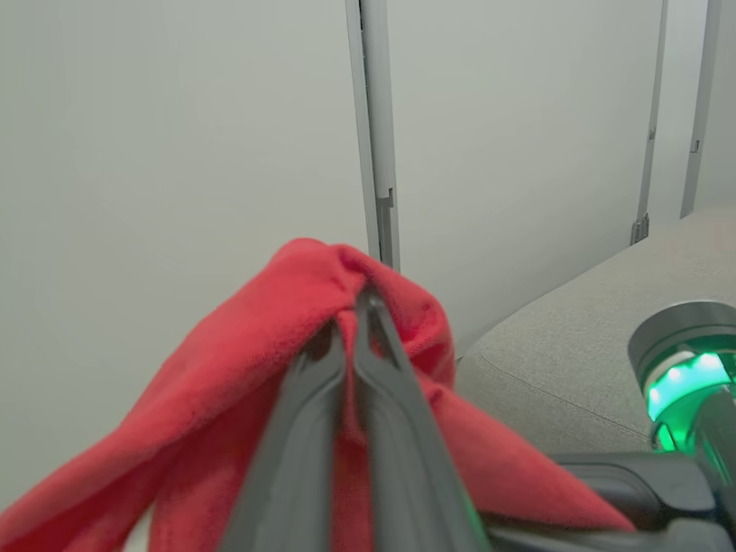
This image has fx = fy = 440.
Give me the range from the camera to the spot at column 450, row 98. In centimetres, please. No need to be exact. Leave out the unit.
82
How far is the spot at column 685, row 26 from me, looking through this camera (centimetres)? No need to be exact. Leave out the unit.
133
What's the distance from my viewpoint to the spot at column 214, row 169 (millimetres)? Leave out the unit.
575
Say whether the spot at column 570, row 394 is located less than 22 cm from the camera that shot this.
No
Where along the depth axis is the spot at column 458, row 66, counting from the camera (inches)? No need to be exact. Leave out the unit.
32
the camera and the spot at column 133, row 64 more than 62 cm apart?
No
